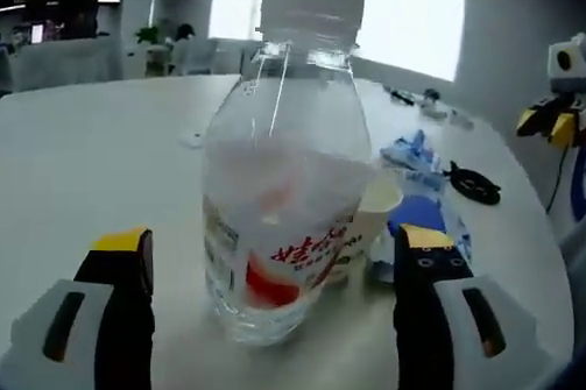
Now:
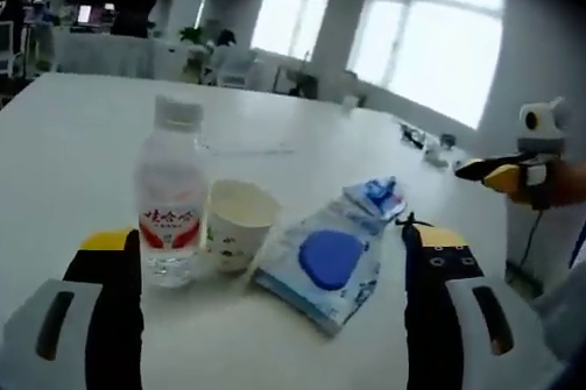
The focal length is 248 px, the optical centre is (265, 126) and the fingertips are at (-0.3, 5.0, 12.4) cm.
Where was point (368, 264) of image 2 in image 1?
[452, 220]
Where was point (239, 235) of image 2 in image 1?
[367, 228]
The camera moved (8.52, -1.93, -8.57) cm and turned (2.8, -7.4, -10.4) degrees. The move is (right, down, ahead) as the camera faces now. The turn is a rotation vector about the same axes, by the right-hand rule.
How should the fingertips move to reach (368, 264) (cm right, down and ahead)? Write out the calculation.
Match in image 1: (452, 220)
Lens distortion: too large to triangulate
Depth by eye ~ 26.5 cm
Right of the camera ~ 13.4 cm
Down from the camera ~ 18.0 cm
Offset = (right, down, depth) - fingertips = (13.4, 18.0, 26.5) - (-0.3, 5.0, 12.4) = (13.7, 13.0, 14.1) cm
Between the fingers? no
